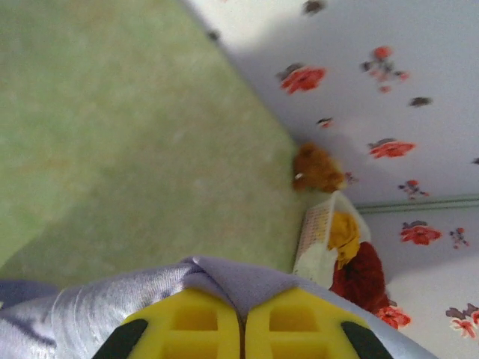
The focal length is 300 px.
Q: What depth does the camera see the brown plush toy at?
(A) 16 inches (B) 31 inches
A: B
Q: What depth does the camera see the orange-yellow t-shirt seen at (344, 235) at?
(A) 14 inches (B) 30 inches (C) 20 inches
A: B
Q: What depth does the camera see the white basket at?
(A) 30 inches (B) 49 inches
A: A
Q: What depth does the camera see the red t-shirt seen at (363, 277) at?
(A) 31 inches (B) 18 inches
A: A
Q: Check whether the width of the brown plush toy is under 7 inches.
(A) No (B) Yes
A: B
